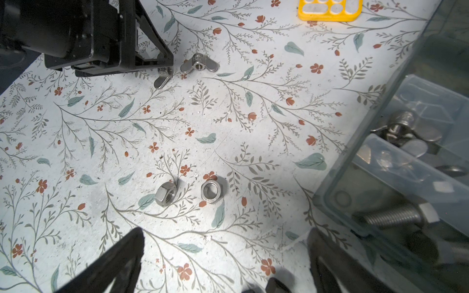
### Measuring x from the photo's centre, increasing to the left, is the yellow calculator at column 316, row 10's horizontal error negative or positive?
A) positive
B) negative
B)

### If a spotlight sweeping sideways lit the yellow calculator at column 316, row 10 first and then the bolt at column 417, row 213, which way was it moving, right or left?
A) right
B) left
A)

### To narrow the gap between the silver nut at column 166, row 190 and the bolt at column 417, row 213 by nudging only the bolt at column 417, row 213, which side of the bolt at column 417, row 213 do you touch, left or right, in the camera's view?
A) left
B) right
B)

